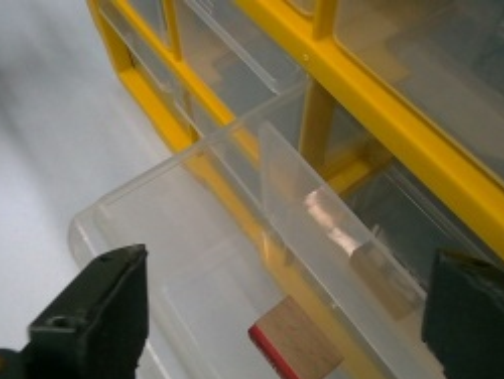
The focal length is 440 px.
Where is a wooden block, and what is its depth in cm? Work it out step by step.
Position in the image: (297, 343)
Endpoints: (272, 364), (317, 327)
Size in pixels = √((317 − 272)² + (364 − 327)²) = 58 px
Physical size ≈ 2.4 cm
Distance = focal length × physical size ÷ size in pixels = 440 × 2.4 ÷ 58 = 18.2 cm
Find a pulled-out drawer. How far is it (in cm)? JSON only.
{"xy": [220, 333], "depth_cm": 32.4}
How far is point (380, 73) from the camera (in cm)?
13.4
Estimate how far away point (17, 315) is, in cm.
33.3
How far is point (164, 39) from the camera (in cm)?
27.8
